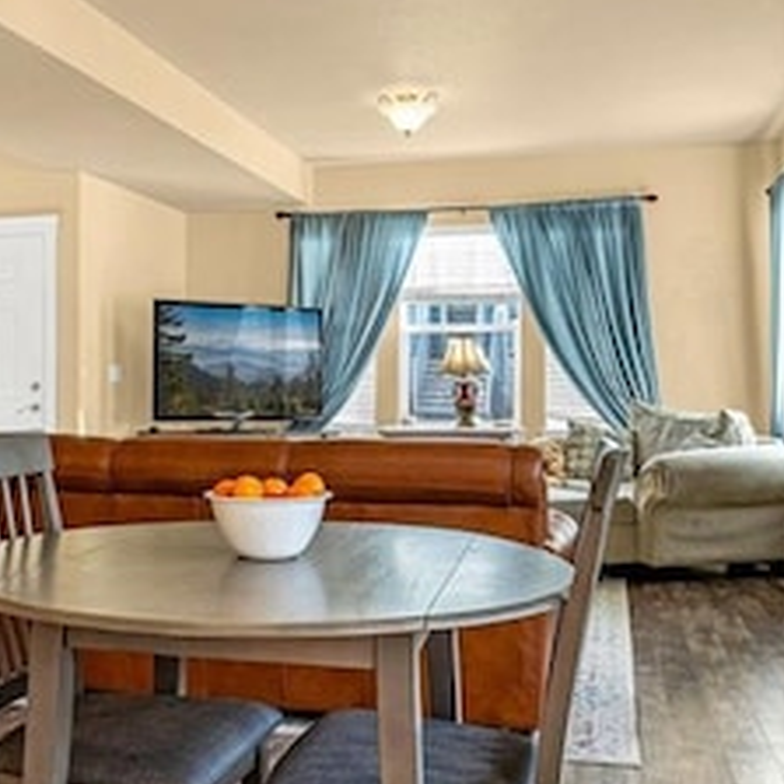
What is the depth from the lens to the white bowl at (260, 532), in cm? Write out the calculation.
Opposite edges: (210, 507), (326, 506)
True size parallel to the image plane ≈ 20.8 cm
Apparent size = √((326 - 210)² + (507 - 506)²) = 116 px
Focal length ≈ 1090 px
Depth = focal length × true size / apparent size = 1090 × 20.8 / 116 = 195.4 cm
